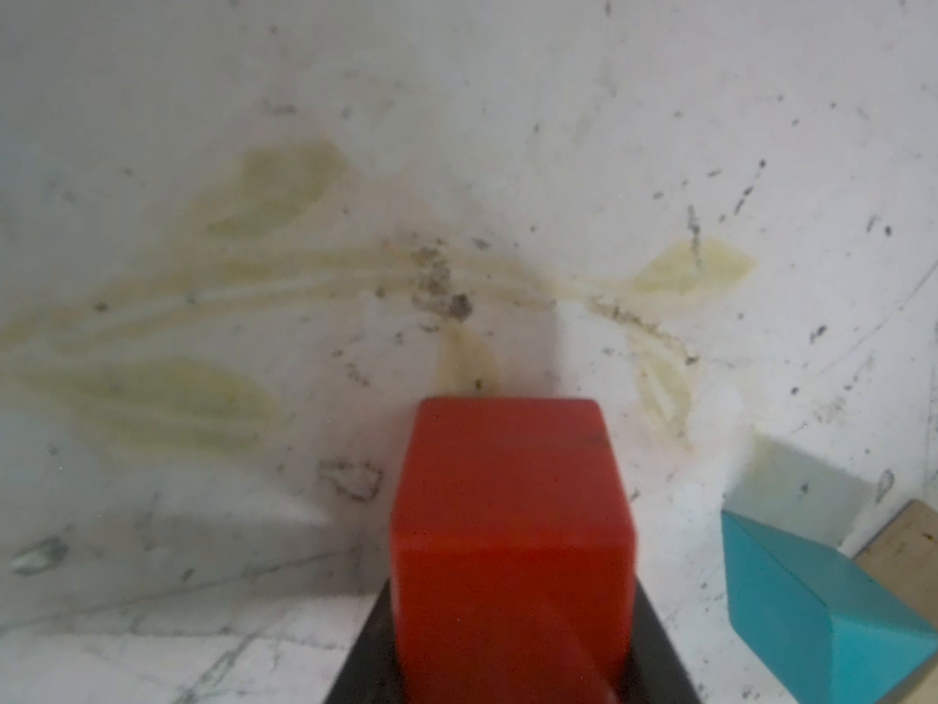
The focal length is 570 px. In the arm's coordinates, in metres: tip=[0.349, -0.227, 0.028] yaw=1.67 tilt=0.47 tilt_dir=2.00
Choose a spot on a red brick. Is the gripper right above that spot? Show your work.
Red brick: at (515, 552)
Spot straight below the gripper: (512, 598)
Error right in the image ~ -0.008 m
Error up in the image ~ 0.028 m
Image right, in the arm's axes = (cos(yaw), sin(yaw)) = (cos(1.67), sin(1.67)) = (-0.099, 0.995)
Image up, in the arm's axes = (-sin(yaw), cos(yaw)) = (-0.995, -0.099)
Move = error right * image right + error up * image up = -0.008 * (-0.099, 0.995) + 0.028 * (-0.995, -0.099) = (-0.027, -0.011) m
Target = tip + move = (0.349, -0.227) + (-0.027, -0.011) = (0.322, -0.238) m
Distance to move = sqrt((-0.027)**2 + (-0.011)**2) = 0.029 m
Lined up (within 0.02 m)? 0.029 >= 0.02, so no
